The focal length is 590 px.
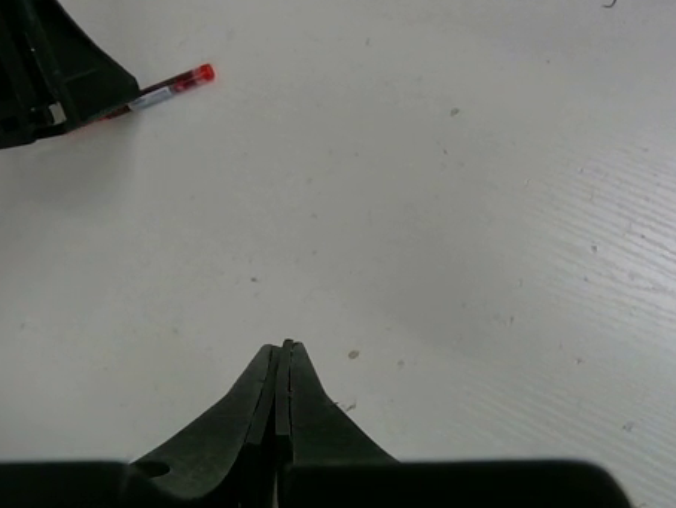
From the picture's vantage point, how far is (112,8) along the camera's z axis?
39.4cm

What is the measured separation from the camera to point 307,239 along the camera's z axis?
0.32 meters

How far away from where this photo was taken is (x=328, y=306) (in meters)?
0.31

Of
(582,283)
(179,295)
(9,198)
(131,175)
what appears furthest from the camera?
(9,198)

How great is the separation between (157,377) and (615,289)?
24.5 centimetres

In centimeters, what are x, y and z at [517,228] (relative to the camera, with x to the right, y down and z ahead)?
(8.8, -1.2, 29.5)

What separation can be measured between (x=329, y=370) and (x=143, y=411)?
11.5cm

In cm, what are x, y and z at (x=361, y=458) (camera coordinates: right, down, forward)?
(0.3, 2.7, 7.7)

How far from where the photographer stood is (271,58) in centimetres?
35.2

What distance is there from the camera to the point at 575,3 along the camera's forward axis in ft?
1.01

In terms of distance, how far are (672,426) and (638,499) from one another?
0.04m

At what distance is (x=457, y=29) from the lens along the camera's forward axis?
324 millimetres

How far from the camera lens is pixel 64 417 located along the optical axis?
0.34 meters

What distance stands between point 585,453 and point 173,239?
246mm

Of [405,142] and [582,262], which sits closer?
[582,262]

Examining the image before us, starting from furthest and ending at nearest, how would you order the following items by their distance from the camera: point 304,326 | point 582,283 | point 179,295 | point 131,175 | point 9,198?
point 9,198, point 131,175, point 179,295, point 304,326, point 582,283

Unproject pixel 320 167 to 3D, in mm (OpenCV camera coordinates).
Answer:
(-10, -48, 330)

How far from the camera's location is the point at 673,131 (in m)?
0.28

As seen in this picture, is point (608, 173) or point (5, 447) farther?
point (5, 447)

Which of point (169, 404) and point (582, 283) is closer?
point (582, 283)

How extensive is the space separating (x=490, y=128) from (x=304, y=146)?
10.1 cm

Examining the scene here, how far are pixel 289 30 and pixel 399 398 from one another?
221 millimetres

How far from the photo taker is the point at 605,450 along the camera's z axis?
0.869ft
